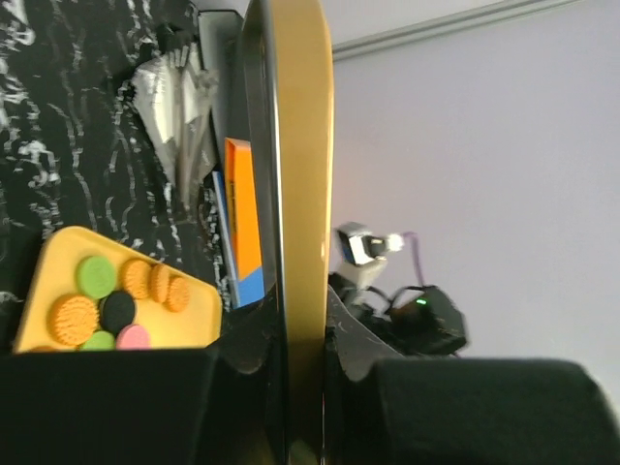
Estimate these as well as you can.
How far is point x=361, y=234 from where the picture was taken, in centimeters?
39.6

Guess how far point x=453, y=21 is from the lens. Use centimeters.
80.6

Which sits in front relative to the camera, point x=320, y=212 or point x=470, y=273?
point x=320, y=212

So how far away from us is point x=306, y=449 in this picture, in centimeters?
9.4

In this picture, how far from the camera is point x=297, y=135, in centimeters?
6.9

